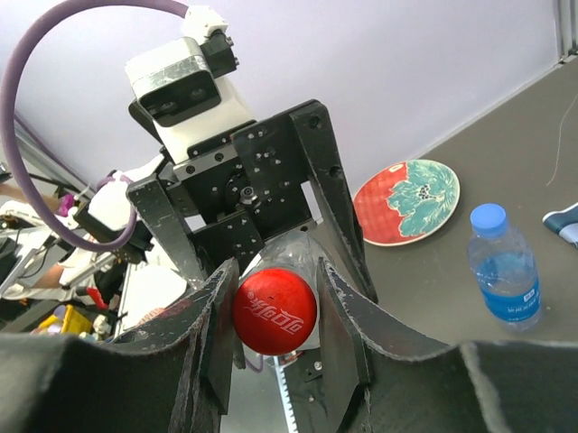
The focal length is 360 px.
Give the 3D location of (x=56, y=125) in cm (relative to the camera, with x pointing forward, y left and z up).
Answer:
(64.4, 42.8, 17.2)

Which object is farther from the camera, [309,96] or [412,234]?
[309,96]

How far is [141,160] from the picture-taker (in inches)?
28.24

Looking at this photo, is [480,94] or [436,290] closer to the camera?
[436,290]

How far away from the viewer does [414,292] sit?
585 mm

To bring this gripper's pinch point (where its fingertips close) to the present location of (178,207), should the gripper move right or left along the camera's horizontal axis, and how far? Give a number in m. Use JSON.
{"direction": "left", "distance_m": 0.067}

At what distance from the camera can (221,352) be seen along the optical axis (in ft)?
0.319

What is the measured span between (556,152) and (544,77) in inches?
9.17

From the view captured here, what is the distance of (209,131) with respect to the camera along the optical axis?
22.3 cm

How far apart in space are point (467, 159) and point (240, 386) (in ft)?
2.041

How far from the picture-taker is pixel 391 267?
64.0 centimetres

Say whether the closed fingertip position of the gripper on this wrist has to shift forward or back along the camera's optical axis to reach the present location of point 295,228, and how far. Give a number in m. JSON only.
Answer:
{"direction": "forward", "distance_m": 0.109}

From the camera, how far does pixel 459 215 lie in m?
0.632

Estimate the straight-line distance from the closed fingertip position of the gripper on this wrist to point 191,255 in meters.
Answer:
0.082

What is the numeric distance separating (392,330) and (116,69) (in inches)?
27.15

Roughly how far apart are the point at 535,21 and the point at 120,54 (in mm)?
823

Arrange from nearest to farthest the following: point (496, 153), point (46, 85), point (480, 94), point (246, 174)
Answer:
1. point (246, 174)
2. point (46, 85)
3. point (496, 153)
4. point (480, 94)

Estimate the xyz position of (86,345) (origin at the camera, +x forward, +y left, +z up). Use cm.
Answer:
(3.7, 2.1, -1.3)

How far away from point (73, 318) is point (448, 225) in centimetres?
270.2

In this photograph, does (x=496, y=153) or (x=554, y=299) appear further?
(x=496, y=153)

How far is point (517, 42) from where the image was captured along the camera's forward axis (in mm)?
748

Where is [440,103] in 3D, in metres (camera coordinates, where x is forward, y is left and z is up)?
(0.789, -0.340, 0.261)

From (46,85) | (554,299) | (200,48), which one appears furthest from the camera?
(46,85)

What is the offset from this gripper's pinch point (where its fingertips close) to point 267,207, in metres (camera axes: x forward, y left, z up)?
(0.098, 0.011, 0.028)

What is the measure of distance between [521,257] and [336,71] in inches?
19.45

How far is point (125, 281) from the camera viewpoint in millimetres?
1109

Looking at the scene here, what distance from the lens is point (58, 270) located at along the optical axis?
1.356 m
